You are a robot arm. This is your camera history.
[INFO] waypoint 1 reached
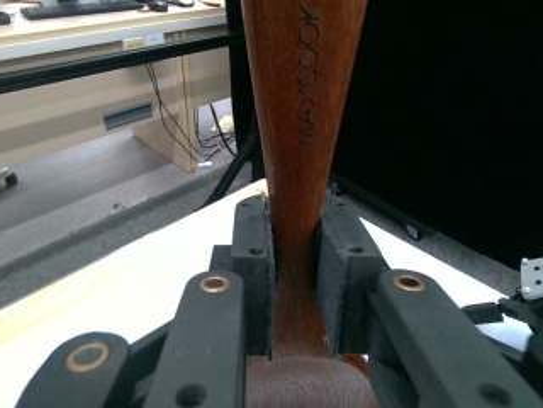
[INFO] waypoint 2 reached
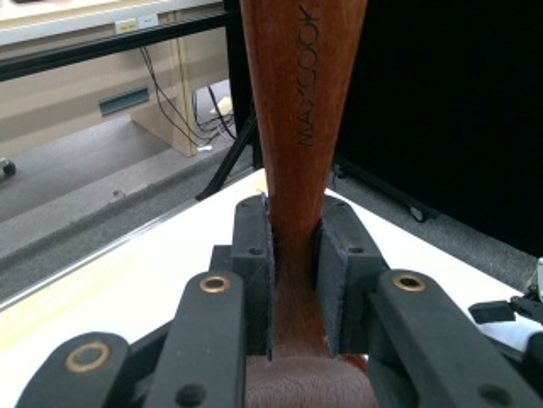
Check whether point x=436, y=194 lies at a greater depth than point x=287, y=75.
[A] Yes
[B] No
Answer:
A
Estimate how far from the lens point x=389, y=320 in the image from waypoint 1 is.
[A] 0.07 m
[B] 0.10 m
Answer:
A
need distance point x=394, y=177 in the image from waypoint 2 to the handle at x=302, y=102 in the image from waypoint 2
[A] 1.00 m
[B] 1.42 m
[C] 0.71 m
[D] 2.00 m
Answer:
B
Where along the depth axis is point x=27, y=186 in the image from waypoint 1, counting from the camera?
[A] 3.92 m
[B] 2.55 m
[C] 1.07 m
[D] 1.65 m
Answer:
D
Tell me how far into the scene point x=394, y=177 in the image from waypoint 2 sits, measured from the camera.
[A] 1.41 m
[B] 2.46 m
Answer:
A
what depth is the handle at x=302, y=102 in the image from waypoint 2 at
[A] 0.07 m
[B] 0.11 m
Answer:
A
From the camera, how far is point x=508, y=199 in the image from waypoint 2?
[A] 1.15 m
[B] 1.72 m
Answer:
A
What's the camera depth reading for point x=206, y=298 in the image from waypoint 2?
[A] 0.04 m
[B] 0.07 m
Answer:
B
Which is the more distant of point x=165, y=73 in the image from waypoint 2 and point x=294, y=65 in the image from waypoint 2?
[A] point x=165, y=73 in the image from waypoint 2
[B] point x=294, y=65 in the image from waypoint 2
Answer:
A
